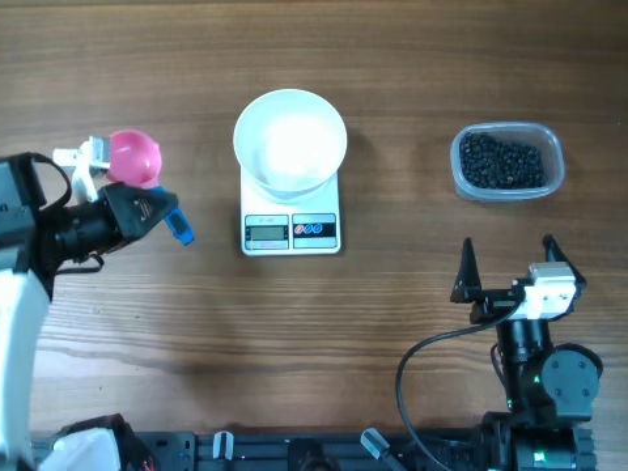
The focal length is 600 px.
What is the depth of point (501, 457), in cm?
63.6
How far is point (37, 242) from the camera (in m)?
0.569
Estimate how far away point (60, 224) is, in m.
0.647
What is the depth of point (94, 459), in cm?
62.7
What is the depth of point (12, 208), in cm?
59.9
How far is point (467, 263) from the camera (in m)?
0.709
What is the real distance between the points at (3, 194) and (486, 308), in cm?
53.2
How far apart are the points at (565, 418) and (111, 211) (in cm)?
51.0
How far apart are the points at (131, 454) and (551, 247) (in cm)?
56.1
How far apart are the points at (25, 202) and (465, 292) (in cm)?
48.9
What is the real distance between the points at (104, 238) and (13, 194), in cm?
11.4
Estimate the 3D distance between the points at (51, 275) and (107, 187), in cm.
12.1
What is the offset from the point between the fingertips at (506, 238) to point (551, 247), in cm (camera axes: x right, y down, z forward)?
4.8, 1.1, -1.7
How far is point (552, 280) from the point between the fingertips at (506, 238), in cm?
7.5
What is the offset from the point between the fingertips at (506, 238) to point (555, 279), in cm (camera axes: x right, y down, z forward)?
5.8, 5.0, -0.5
